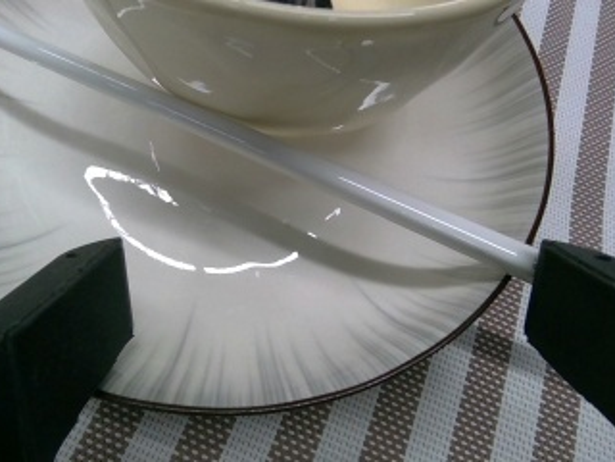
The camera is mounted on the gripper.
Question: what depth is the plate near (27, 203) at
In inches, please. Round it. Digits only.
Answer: 4

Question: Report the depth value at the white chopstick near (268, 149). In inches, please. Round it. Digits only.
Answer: 4

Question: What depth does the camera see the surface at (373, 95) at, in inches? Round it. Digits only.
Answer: 4

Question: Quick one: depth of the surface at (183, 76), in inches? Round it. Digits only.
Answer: 3

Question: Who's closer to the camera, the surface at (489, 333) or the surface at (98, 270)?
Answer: surface at (98, 270)

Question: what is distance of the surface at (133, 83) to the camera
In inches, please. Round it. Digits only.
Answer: 4

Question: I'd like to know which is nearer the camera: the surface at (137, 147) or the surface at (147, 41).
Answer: surface at (147, 41)

